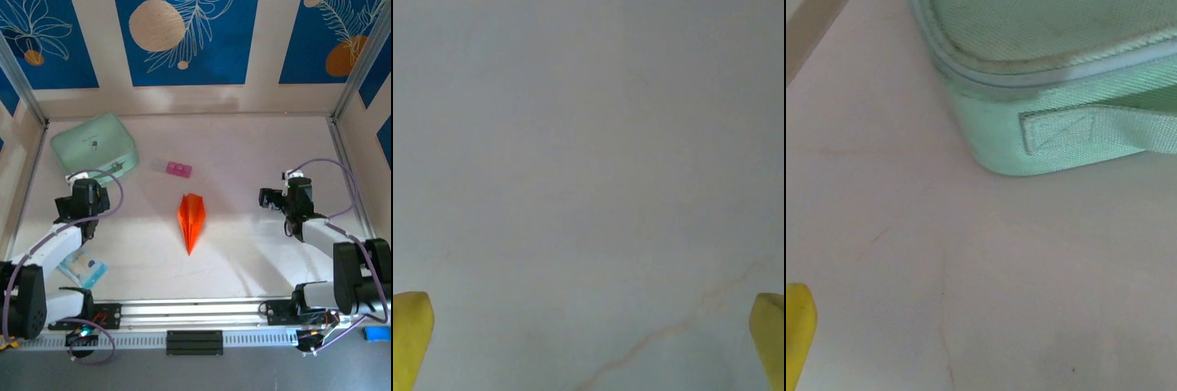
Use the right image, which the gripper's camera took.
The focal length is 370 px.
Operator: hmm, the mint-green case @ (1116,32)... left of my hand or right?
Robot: right
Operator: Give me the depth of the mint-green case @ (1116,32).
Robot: 12.8 centimeters
